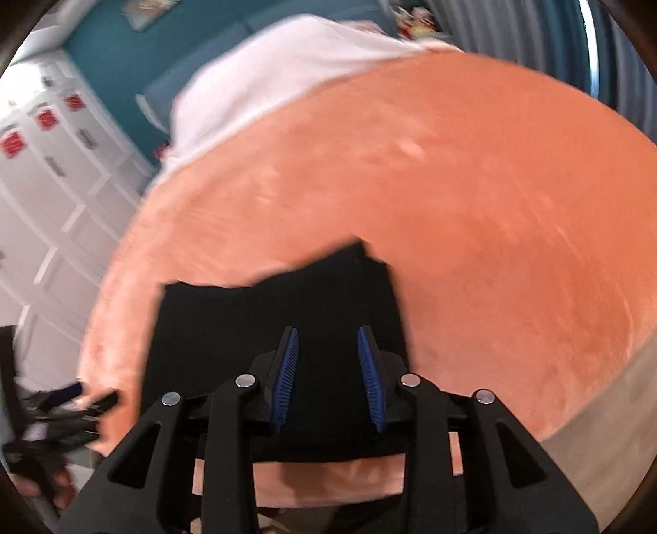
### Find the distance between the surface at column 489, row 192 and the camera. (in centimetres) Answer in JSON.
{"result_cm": 26.1}

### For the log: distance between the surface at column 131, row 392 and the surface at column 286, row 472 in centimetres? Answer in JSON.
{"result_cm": 38.0}

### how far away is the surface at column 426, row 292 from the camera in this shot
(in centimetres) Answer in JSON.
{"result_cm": 22.2}

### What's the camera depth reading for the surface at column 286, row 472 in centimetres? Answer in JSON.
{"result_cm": 17.7}

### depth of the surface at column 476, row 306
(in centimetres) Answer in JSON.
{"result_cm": 19.4}

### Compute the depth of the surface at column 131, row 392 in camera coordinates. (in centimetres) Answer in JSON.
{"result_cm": 34.6}

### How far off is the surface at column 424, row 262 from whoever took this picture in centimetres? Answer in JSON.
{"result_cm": 24.5}

